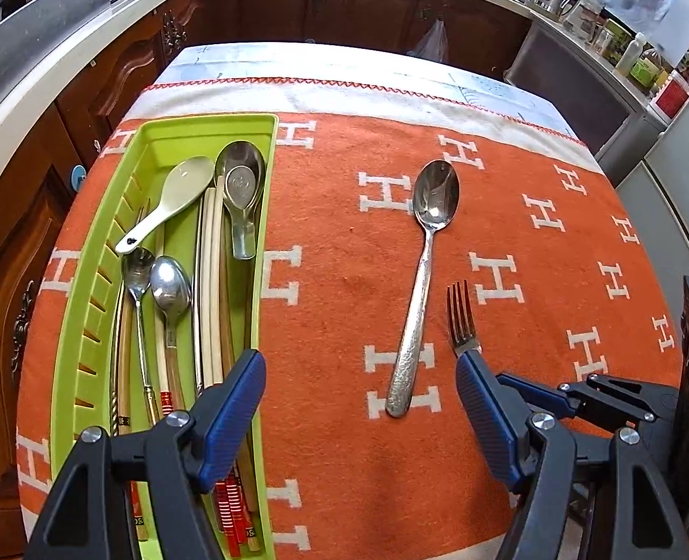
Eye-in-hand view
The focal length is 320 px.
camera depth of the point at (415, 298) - 8 in
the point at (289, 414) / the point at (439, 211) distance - 7 in
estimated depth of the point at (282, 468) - 6 in
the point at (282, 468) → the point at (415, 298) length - 5 in
